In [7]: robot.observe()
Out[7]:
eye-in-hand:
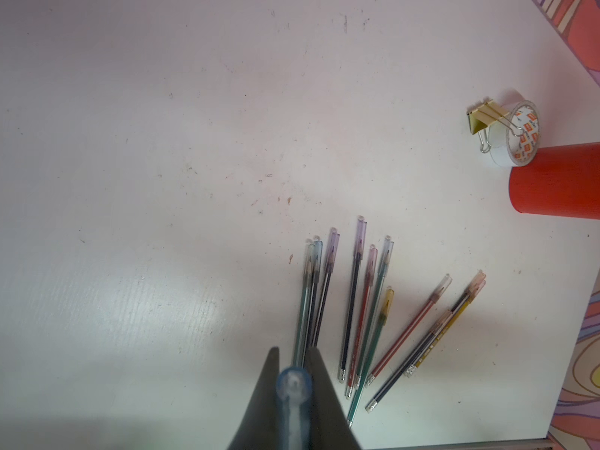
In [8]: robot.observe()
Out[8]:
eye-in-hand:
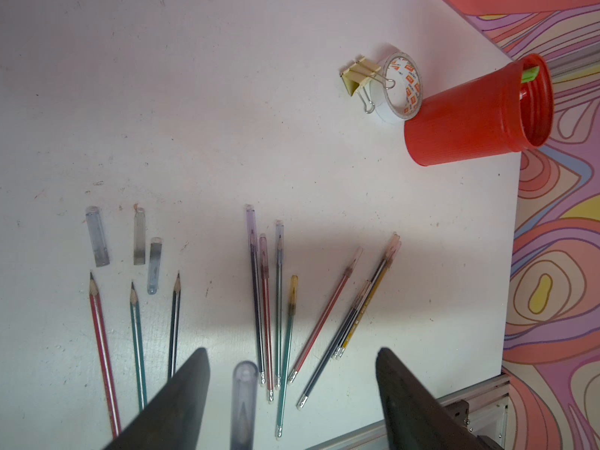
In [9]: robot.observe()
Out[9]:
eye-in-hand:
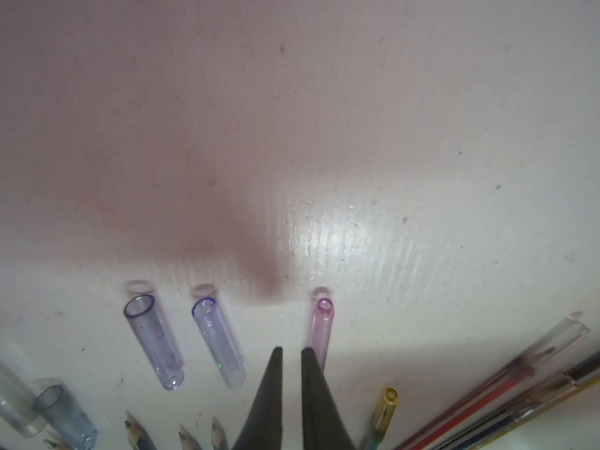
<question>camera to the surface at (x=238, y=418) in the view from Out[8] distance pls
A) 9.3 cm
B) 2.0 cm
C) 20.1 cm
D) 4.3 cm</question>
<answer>A) 9.3 cm</answer>
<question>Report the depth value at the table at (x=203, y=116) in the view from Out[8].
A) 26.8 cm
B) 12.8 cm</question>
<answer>A) 26.8 cm</answer>
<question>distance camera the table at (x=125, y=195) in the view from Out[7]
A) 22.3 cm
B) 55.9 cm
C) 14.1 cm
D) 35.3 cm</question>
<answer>A) 22.3 cm</answer>
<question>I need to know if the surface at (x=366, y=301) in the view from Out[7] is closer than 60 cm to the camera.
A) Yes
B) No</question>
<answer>A) Yes</answer>
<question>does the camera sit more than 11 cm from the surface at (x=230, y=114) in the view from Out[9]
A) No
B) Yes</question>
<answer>A) No</answer>
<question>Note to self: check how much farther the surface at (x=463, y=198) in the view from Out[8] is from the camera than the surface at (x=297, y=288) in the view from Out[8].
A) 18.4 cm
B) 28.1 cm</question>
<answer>A) 18.4 cm</answer>
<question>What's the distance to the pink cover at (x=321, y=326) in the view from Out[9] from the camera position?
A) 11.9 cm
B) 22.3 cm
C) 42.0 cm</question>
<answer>A) 11.9 cm</answer>
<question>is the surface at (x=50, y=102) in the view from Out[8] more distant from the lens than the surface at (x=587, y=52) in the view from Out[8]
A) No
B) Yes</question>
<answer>A) No</answer>
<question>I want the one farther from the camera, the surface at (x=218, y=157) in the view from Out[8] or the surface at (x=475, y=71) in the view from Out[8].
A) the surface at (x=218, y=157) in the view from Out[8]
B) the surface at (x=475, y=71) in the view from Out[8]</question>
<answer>B) the surface at (x=475, y=71) in the view from Out[8]</answer>
